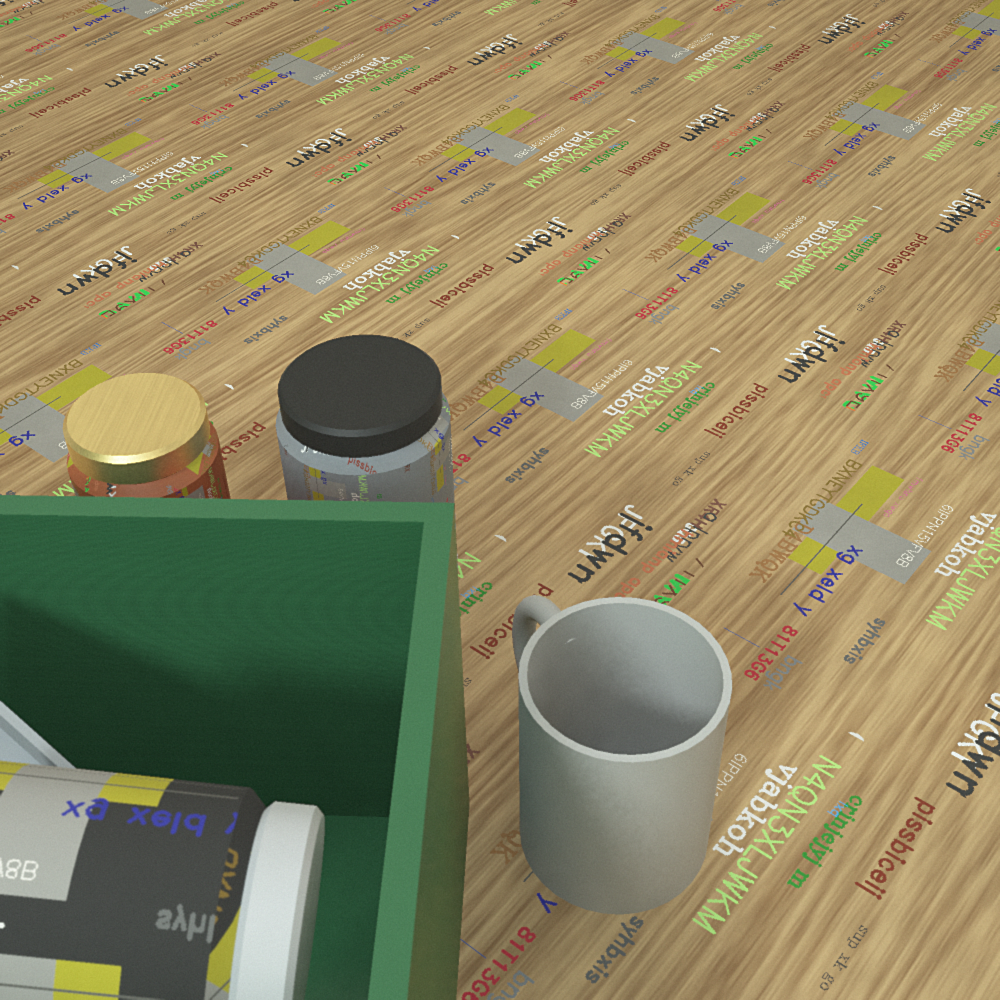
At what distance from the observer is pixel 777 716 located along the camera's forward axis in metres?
0.60

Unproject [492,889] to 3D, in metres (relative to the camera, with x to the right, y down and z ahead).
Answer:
(-0.003, 0.152, 0.539)

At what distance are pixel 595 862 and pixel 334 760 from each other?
10.8cm

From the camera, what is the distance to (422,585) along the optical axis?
0.43 m

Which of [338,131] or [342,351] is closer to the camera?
[342,351]

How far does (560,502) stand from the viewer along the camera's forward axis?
0.70m

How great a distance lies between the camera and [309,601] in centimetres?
47.5

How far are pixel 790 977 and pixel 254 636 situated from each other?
0.768 feet

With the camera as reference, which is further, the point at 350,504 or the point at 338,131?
the point at 338,131

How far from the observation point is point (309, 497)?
1.919ft

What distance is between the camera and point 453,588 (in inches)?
17.92

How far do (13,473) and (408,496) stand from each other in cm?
25.9

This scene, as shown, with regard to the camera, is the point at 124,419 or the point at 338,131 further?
the point at 338,131

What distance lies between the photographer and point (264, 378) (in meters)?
0.78

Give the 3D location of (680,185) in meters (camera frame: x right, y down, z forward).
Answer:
(0.121, -0.212, 0.928)

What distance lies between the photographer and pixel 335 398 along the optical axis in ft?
1.88

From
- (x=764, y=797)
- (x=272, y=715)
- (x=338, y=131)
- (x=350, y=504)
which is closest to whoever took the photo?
(x=350, y=504)

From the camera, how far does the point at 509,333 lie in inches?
31.81

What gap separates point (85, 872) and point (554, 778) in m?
0.20

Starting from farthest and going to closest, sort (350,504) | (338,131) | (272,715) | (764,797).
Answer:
(338,131), (764,797), (272,715), (350,504)

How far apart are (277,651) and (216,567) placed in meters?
0.04

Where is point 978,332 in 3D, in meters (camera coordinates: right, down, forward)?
(0.278, -0.097, 0.802)

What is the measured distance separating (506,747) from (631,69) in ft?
2.12
